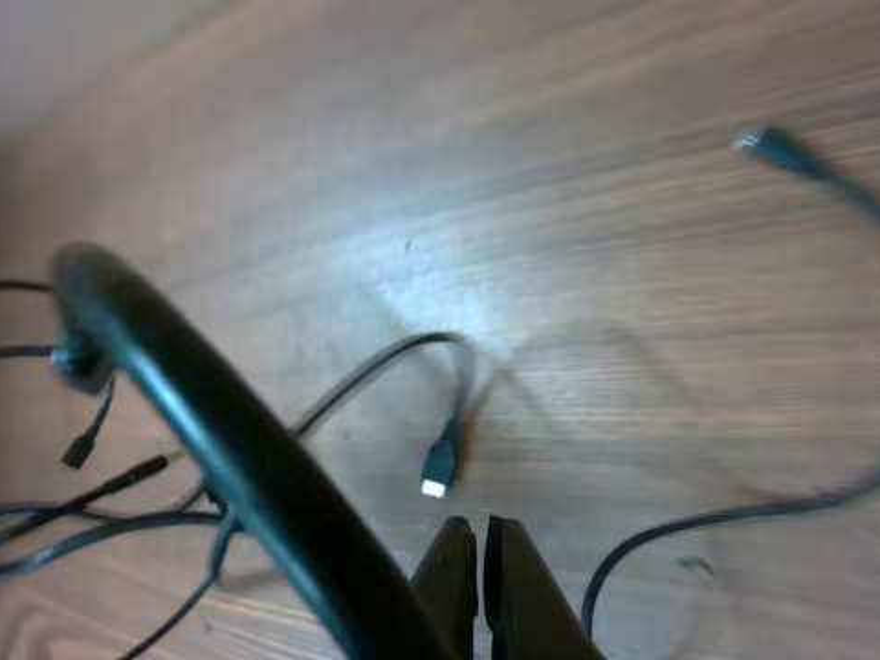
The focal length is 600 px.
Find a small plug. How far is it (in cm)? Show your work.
Position in the image: (442, 459)
Endpoints: (433, 496), (452, 418)
Size in the image = sqrt((452 - 433)^2 + (496 - 418)^2) = 80 px
Real size ≈ 5.5 cm
Distance = focal length * real size / size in the image = 600 * 5.5 / 80 = 41.2 cm
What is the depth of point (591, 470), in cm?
34.7
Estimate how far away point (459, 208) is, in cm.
40.0
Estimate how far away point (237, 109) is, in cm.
52.0
